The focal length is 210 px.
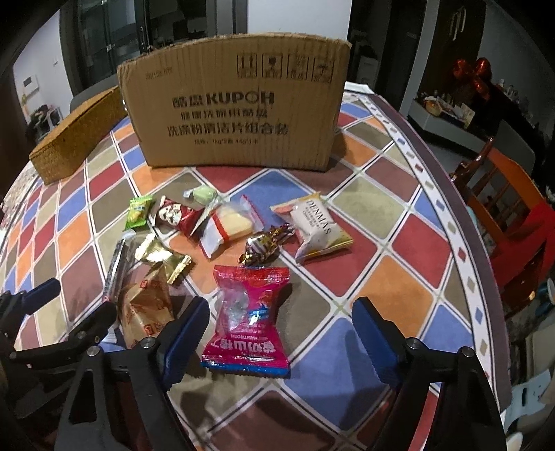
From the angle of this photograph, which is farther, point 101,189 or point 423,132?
point 423,132

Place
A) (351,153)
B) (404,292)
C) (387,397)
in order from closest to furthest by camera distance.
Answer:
1. (387,397)
2. (404,292)
3. (351,153)

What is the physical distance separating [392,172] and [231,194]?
0.21 metres

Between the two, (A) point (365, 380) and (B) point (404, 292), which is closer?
(A) point (365, 380)

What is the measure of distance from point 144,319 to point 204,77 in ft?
0.66

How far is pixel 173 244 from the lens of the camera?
18.2cm

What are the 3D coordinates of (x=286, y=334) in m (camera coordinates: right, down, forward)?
(0.004, 0.070, 0.145)

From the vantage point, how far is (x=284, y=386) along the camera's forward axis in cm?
12.4

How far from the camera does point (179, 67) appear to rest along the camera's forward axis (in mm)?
132

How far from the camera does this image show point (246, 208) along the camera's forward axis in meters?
0.20

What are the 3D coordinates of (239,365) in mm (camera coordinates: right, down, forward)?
(-26, 81, 118)

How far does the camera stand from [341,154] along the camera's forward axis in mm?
267

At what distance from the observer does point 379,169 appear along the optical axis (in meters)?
0.26

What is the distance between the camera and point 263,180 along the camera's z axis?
231mm

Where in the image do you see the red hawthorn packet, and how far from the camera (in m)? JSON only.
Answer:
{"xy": [248, 316], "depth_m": 0.127}

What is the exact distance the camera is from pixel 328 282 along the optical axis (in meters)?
0.17

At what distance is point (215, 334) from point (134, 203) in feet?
0.56

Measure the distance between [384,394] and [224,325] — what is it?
0.429 feet
